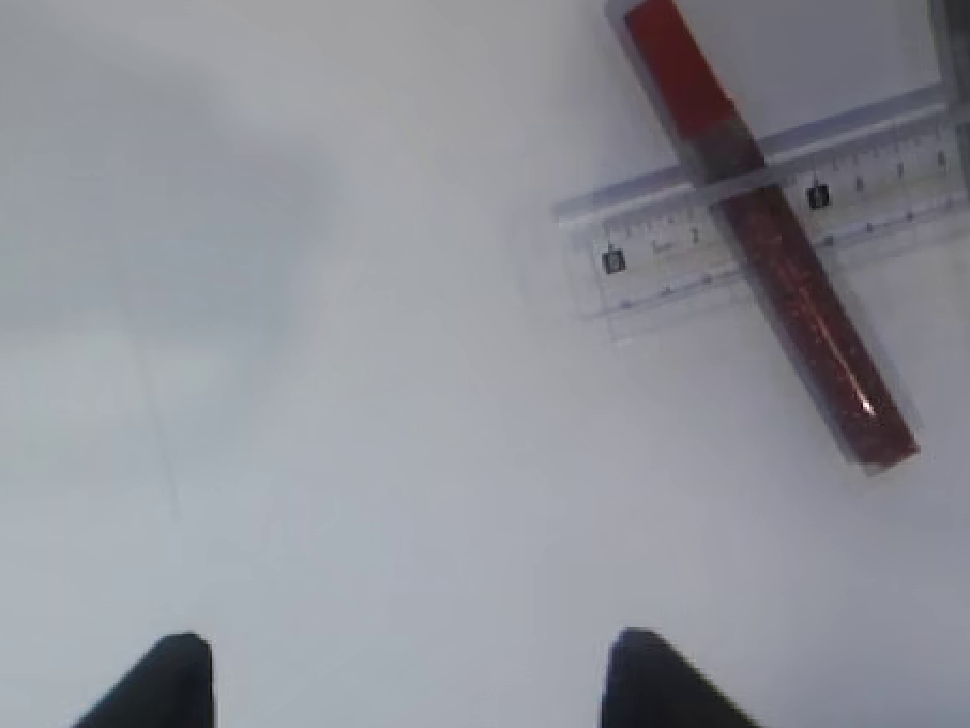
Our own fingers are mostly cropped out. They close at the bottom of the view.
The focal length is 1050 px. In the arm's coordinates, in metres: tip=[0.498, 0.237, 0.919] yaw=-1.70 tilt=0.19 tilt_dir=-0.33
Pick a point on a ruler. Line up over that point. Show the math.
Ruler: pixel (870, 174)
Spot straight below the gripper: (379, 444)
Error right in the image: about 0.116 m
Error up in the image: about 0.068 m
Image right, in the arm's axes = (cos(yaw), sin(yaw)) = (cos(-1.70), sin(-1.70)) = (-0.129, -0.992)
Image up, in the arm's axes = (-sin(yaw), cos(yaw)) = (0.992, -0.129)
Move = error right * image right + error up * image up = 0.116 * (-0.129, -0.992) + 0.068 * (0.992, -0.129) = (0.052, -0.124) m
Goal = tip + move = (0.498, 0.237) + (0.052, -0.124) = (0.550, 0.113) m
Distance to move = sqrt(0.052^2 + (-0.124)^2) = 0.134 m
Lined up to begin with (within 0.02 m)? 0.134 >= 0.02, so no
